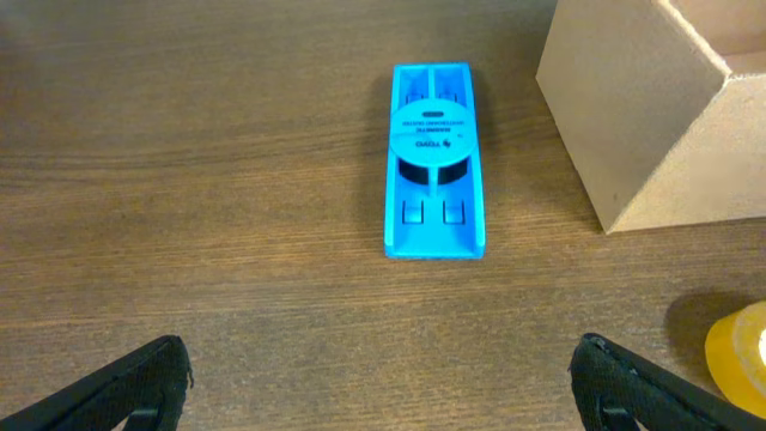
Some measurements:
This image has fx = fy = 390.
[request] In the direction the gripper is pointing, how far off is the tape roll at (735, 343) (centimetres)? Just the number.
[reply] 5.2
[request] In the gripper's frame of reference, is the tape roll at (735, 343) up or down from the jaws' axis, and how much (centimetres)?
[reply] down: 4.7
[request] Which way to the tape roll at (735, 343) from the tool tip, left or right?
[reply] right
